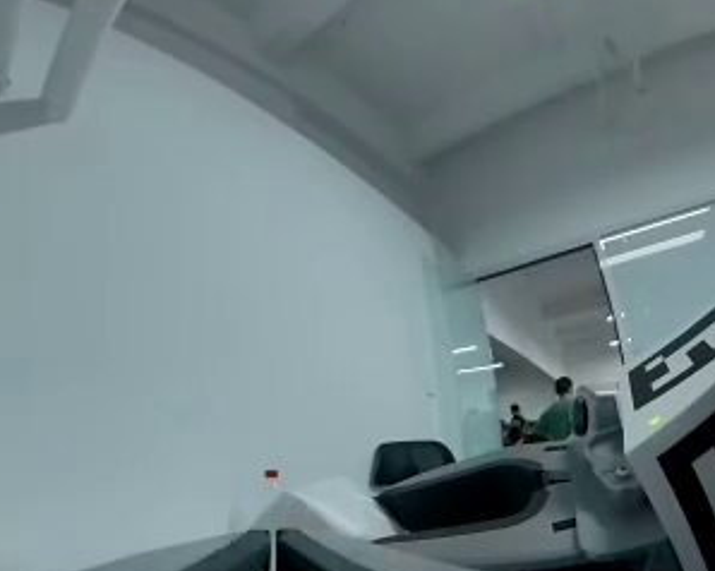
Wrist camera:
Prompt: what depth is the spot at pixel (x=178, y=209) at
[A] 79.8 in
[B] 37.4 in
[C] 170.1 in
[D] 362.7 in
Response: [B] 37.4 in

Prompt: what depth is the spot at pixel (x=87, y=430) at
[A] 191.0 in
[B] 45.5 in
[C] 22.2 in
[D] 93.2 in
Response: [C] 22.2 in

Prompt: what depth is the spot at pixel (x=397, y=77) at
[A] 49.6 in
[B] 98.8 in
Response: [B] 98.8 in

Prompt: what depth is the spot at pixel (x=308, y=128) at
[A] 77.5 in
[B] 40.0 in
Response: [A] 77.5 in

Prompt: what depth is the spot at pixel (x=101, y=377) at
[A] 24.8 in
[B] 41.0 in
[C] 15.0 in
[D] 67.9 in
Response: [A] 24.8 in

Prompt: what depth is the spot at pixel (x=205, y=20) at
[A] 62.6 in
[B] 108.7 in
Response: [A] 62.6 in

